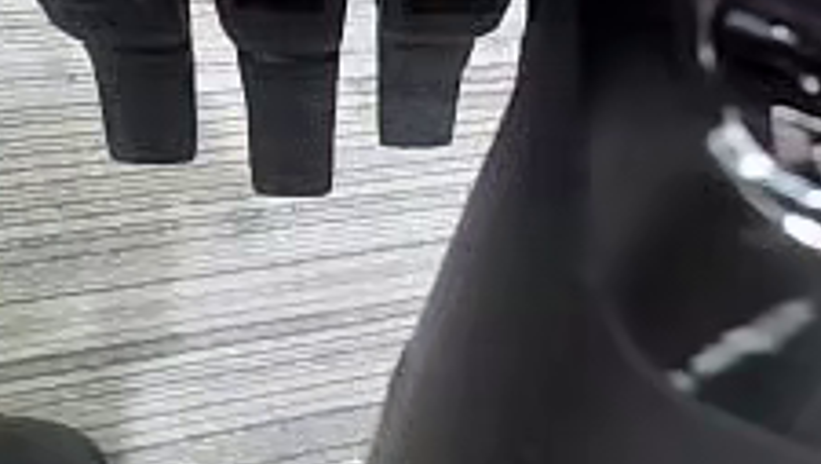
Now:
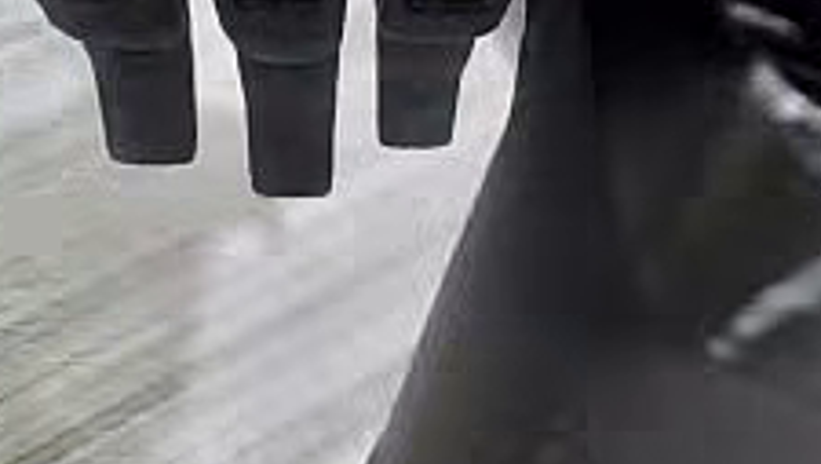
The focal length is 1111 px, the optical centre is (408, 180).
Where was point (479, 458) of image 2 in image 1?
on the gripper
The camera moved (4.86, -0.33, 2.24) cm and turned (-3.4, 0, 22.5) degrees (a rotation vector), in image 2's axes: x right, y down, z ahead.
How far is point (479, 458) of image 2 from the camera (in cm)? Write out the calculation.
Same point in image 1: it moves with the camera, so can't triangulate
Depth ≈ 8.6 cm
